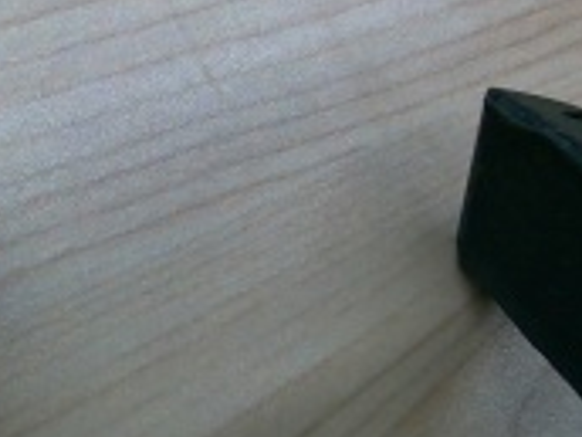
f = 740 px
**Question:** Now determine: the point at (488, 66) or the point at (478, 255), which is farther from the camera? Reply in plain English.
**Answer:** The point at (488, 66) is the farther one.

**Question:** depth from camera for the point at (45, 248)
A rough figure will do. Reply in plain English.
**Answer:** Estimated at 99 millimeters.

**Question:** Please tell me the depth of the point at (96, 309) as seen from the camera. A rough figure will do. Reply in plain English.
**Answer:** I'd estimate 98 millimeters.

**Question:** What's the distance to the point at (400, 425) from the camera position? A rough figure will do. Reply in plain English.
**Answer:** Estimated at 102 millimeters.

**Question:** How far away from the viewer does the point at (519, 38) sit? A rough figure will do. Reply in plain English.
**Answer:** It's 128 millimeters away.

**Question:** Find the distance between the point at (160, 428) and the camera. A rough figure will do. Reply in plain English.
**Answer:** Estimated at 95 millimeters.

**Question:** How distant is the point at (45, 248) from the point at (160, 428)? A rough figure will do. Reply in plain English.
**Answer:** Somewhere around 29 millimeters.

